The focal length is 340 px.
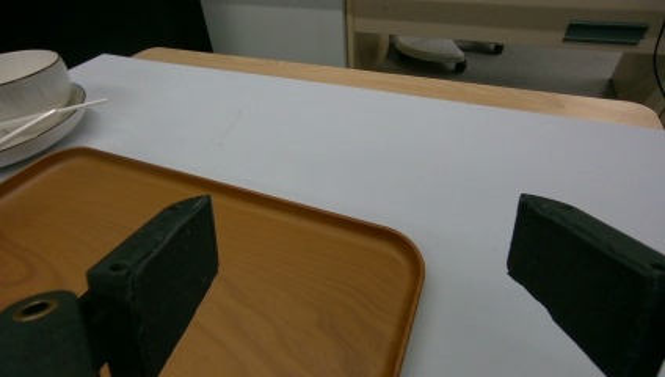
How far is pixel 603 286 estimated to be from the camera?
0.068m

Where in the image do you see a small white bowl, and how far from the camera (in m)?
(27,84), 0.341 m

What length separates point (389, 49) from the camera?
1895mm

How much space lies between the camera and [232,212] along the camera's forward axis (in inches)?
10.91

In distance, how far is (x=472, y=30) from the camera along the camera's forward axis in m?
1.191

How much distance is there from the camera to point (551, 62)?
1678 millimetres

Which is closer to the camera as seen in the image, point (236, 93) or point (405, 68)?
point (236, 93)

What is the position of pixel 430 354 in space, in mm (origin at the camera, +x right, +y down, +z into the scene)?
(55, 93, 189)

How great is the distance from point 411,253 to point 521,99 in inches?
11.63

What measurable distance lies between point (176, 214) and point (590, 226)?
9.3 cm

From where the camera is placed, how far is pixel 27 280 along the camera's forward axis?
0.787ft

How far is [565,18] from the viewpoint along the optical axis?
42.24 inches

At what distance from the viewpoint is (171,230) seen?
7.1cm

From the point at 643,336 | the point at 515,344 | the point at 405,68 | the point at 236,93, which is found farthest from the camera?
the point at 405,68

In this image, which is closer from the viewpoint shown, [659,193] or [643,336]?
[643,336]

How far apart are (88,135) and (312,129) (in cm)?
25.9

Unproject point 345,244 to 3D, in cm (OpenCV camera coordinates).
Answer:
(1.0, 4.1, 24.7)

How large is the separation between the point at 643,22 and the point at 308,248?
1.334 m
